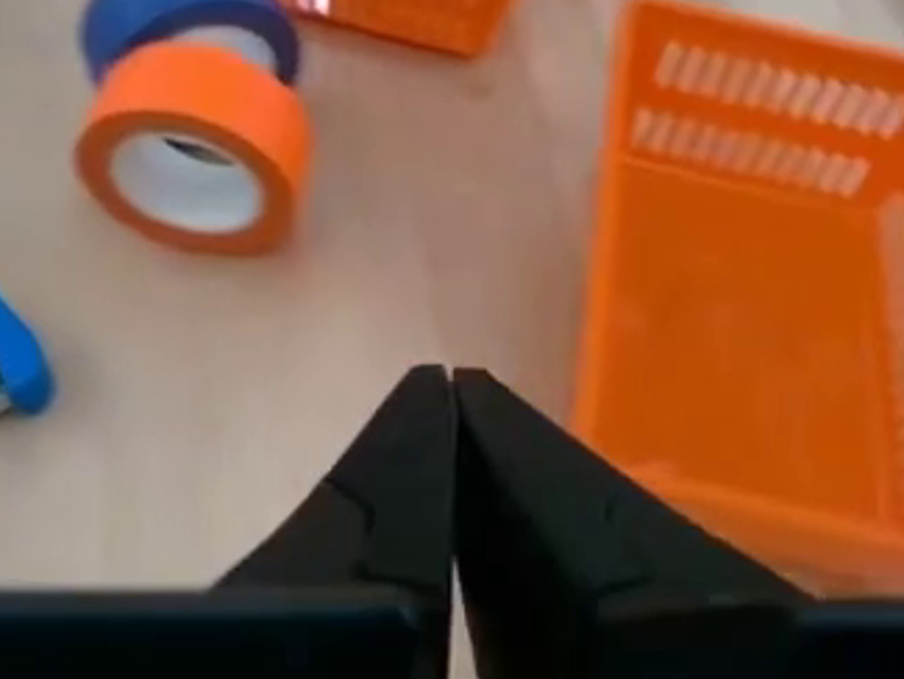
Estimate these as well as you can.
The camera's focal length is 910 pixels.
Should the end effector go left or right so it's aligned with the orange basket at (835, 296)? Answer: Right.
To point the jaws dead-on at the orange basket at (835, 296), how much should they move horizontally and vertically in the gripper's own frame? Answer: Right by 0.134 m / down by 0.055 m.
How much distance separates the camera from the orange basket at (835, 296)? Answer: 0.281 m.
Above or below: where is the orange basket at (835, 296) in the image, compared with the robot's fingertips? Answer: Above.
